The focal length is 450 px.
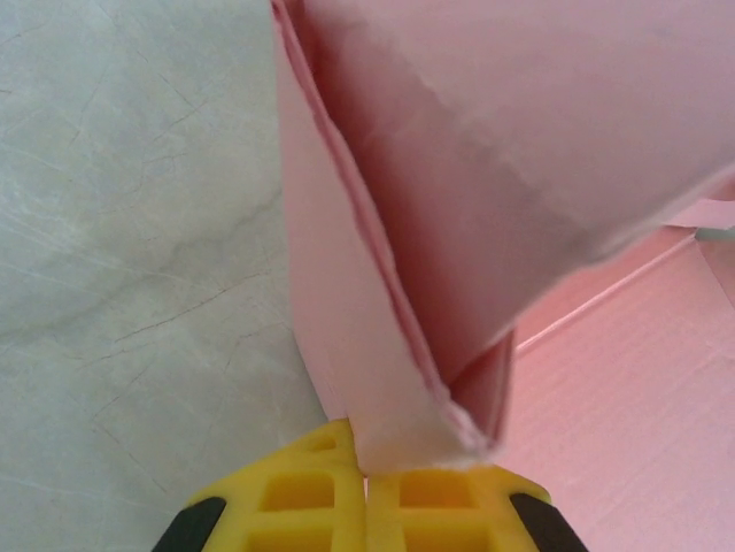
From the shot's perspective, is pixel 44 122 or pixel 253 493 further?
pixel 44 122

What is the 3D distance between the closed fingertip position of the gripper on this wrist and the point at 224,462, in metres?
0.048

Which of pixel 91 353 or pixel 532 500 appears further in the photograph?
pixel 91 353

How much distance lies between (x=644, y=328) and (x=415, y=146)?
143 mm

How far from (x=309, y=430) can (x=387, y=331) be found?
0.077 meters

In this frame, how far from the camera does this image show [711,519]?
151mm

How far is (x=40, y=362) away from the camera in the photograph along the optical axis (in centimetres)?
11.6

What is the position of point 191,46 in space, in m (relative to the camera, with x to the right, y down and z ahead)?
(-0.056, -0.076, 0.147)

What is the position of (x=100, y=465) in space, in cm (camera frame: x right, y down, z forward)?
(-6.6, 4.8, 11.4)

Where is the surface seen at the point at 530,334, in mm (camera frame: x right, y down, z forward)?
(56, 19, 149)

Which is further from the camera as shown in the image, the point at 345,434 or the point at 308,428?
the point at 308,428

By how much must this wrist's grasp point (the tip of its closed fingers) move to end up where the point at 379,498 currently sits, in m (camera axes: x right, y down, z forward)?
(0.002, -0.005, -0.031)

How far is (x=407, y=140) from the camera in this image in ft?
0.200

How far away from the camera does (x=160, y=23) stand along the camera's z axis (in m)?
0.146

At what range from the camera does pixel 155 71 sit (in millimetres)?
142

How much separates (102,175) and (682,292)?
0.204 m

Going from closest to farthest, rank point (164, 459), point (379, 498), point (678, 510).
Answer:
1. point (379, 498)
2. point (164, 459)
3. point (678, 510)

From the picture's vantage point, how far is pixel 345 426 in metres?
0.086

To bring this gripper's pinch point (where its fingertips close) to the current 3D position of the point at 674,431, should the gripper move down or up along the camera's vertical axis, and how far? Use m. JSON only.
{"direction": "down", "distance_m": 0.019}

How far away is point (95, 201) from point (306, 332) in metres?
0.074

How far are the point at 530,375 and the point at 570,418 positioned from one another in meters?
0.020

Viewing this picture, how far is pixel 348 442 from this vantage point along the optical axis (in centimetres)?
7.8

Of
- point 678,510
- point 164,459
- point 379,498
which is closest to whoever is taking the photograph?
point 379,498

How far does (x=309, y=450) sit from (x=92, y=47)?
14.0 cm

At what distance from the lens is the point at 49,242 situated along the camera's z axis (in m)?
0.123

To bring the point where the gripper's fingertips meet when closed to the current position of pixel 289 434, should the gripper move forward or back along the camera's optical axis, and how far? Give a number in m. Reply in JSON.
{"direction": "forward", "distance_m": 0.033}

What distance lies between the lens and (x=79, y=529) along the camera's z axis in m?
0.110
